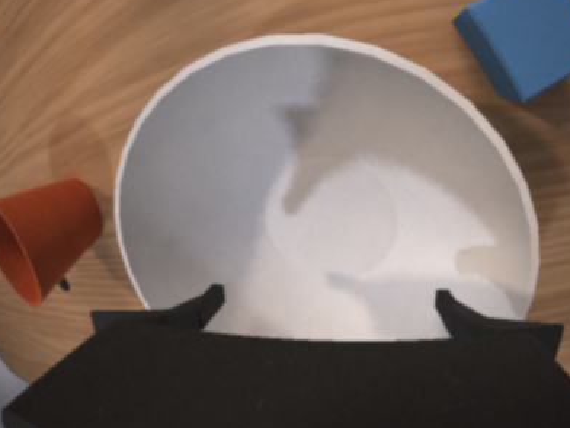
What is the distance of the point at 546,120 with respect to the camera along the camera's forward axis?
125mm

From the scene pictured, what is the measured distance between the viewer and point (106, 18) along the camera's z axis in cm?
18.2

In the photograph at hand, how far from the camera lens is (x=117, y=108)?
20.6 cm

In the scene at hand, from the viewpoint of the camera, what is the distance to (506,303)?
0.373 ft

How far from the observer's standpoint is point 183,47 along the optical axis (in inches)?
6.83

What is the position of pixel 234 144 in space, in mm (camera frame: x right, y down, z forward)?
(-26, -34, 167)

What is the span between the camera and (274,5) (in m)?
0.149

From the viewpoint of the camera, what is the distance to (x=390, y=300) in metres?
0.183

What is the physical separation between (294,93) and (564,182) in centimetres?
14.7

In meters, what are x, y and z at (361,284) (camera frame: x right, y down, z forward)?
(0.044, 0.042, 0.192)

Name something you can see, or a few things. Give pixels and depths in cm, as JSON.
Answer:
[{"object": "bowl", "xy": [323, 195], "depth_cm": 17.8}, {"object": "cup", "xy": [42, 235], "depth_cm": 19.1}, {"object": "block", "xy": [528, 35], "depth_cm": 8.4}]

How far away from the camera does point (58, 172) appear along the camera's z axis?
0.255 metres

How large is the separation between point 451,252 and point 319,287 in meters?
0.084

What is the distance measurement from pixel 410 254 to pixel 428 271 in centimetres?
1.4

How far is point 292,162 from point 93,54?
167 mm
